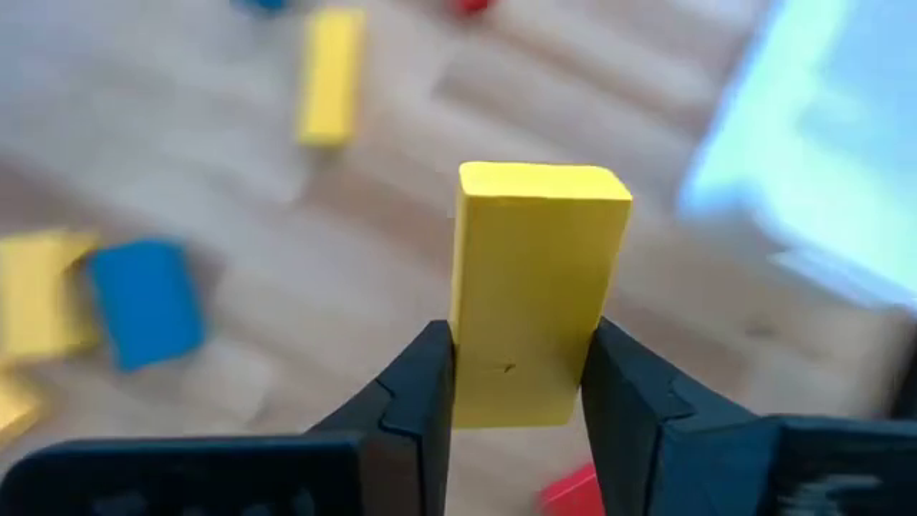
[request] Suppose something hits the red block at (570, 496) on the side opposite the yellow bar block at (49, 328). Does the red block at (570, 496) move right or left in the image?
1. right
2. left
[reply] 2. left
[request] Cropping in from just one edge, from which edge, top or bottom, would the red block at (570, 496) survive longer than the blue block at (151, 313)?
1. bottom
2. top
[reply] 2. top
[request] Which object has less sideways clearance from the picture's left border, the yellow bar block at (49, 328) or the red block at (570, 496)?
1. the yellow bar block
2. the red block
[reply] 1. the yellow bar block
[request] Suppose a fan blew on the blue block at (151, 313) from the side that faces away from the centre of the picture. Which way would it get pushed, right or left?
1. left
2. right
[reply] 2. right
